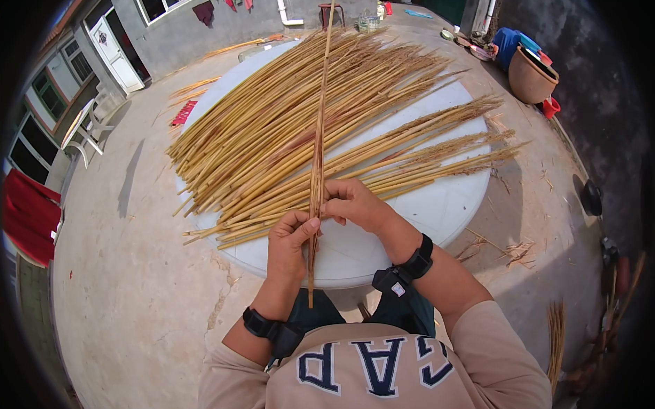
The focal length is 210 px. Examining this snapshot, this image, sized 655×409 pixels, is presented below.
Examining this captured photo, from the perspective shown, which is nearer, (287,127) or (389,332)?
(389,332)

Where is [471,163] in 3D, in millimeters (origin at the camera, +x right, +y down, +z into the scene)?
(324, -92, 395)

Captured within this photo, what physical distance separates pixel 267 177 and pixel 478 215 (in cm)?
127.1

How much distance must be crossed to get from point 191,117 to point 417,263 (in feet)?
2.33

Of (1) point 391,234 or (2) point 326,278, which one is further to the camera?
(2) point 326,278

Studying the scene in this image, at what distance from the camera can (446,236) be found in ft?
1.13

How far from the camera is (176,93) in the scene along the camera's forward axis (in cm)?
186.9

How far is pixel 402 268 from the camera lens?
0.29 meters

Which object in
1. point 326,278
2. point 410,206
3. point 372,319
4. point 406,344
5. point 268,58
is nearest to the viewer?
point 406,344

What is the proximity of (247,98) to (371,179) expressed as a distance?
397 mm

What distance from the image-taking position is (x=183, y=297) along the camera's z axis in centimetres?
95.0

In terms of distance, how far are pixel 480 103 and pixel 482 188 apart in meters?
0.29

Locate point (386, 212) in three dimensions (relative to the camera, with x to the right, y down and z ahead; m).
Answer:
(0.083, 0.012, 0.292)

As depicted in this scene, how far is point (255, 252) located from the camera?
365mm

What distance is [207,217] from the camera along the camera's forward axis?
39.0 centimetres

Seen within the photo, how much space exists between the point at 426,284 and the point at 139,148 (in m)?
2.53

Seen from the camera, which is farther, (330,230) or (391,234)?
(330,230)

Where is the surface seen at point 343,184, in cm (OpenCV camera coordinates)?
(2.3, -2.9, 29.8)

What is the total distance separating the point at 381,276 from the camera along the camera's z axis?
11.69 inches

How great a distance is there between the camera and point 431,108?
18.62 inches

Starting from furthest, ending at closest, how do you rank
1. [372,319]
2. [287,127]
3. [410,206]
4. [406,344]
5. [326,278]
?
[372,319], [287,127], [410,206], [326,278], [406,344]

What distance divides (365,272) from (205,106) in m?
0.66

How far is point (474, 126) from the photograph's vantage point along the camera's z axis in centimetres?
43.5
